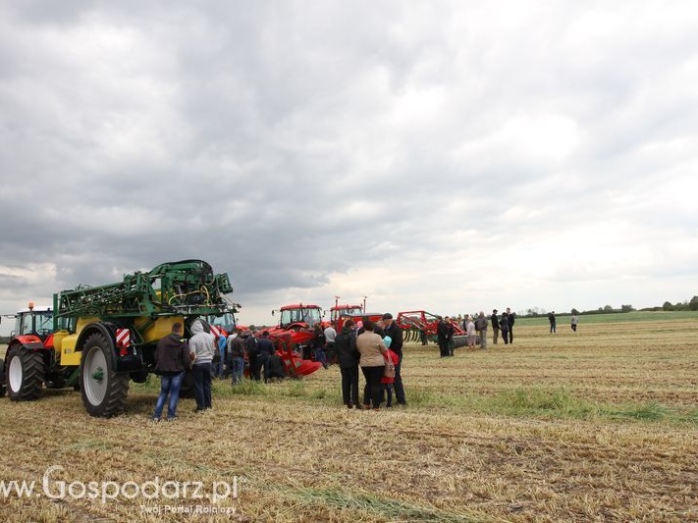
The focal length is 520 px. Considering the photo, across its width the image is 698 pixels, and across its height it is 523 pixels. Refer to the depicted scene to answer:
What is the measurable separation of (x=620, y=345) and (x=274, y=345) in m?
13.9

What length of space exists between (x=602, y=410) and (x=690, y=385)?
12.1ft

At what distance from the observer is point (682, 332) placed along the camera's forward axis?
88.9 ft

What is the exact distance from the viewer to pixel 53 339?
11080 mm

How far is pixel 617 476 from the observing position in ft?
15.5

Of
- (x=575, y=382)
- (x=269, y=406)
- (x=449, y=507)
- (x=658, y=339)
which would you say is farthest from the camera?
(x=658, y=339)

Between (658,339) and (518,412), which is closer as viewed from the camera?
(518,412)

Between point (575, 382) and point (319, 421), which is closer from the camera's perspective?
point (319, 421)

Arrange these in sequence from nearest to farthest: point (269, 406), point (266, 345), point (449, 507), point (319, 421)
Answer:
point (449, 507)
point (319, 421)
point (269, 406)
point (266, 345)

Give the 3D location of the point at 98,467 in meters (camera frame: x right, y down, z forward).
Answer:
(-2.65, 2.18, 5.43)

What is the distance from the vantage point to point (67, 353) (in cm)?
1024

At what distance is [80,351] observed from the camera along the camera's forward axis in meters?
9.95

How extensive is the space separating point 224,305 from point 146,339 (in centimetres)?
158

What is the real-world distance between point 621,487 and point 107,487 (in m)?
4.63

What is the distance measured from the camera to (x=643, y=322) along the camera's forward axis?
140 ft

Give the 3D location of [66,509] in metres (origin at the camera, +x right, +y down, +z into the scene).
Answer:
(-2.36, 2.07, 4.29)

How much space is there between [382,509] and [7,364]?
1075 centimetres

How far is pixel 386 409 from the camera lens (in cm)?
870

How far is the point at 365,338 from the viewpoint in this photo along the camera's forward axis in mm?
8964

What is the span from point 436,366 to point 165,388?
9100 mm

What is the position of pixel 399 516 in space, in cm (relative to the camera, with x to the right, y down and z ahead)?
(38, 196, 396)

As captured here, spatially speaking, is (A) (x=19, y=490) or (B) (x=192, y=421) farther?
(B) (x=192, y=421)

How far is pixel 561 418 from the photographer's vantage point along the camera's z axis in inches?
290
